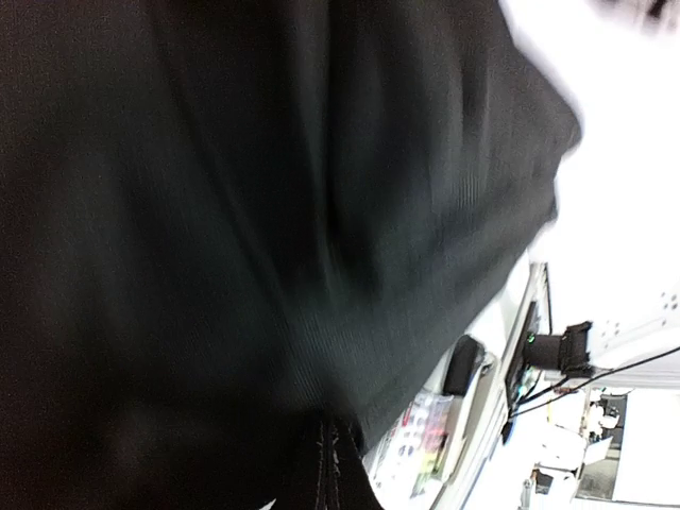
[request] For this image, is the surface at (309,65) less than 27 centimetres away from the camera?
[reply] yes
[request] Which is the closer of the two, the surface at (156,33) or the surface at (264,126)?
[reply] The surface at (156,33) is nearer the lens.
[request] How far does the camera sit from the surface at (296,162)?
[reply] 12.7 centimetres.
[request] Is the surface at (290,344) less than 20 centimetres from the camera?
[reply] yes
